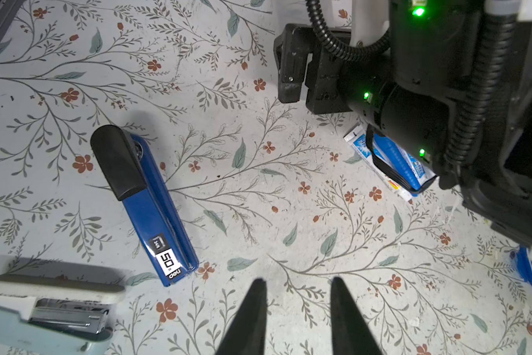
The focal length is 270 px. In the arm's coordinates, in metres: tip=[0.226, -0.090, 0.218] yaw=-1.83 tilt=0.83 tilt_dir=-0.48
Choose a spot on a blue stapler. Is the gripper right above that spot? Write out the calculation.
Blue stapler: pixel (146, 208)
Going straight down, the gripper lands at: (251, 256)
Gap right in the image ≈ -0.097 m
Gap up in the image ≈ 0.041 m
Image right, in the arm's axes = (cos(yaw), sin(yaw)) = (cos(-1.83), sin(-1.83)) = (-0.256, -0.967)
Image up, in the arm's axes = (-sin(yaw), cos(yaw)) = (0.967, -0.256)
Move = gap right × image right + gap up × image up = -0.097 × (-0.256, -0.967) + 0.041 × (0.967, -0.256) = (0.064, 0.083) m
Goal = tip + move = (0.226, -0.090) + (0.064, 0.083) = (0.290, -0.007) m
Distance to move = √(0.064² + 0.083²) = 0.105 m
Lined up (within 0.02 m)? 0.105 ≥ 0.02, so no
